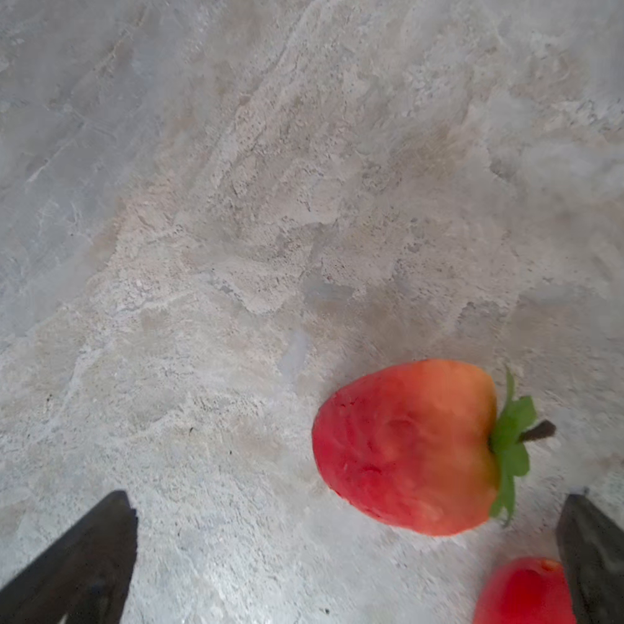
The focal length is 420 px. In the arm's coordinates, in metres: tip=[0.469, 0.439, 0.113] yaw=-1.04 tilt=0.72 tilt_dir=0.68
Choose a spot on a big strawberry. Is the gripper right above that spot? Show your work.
Big strawberry: at (419, 454)
Going straight down, the gripper lands at: (380, 463)
Error right in the picture ≈ 0.013 m
Error up in the picture ≈ 0.003 m
Picture right, in the arm's axes = (cos(yaw), sin(yaw)) = (cos(-1.04), sin(-1.04)) = (0.506, -0.862)
Picture up, in the arm's axes = (-sin(yaw), cos(yaw)) = (0.862, 0.506)
Move = error right * picture right + error up * picture up = 0.013 * (0.506, -0.862) + 0.003 * (0.862, 0.506) = (0.009, -0.010) m
Goal = tip + move = (0.469, 0.439) + (0.009, -0.010) = (0.478, 0.429) m
Distance to move = sqrt(0.009^2 + (-0.010)^2) = 0.013 m
Lined up (within 0.02 m)? 0.013 < 0.02, so yes
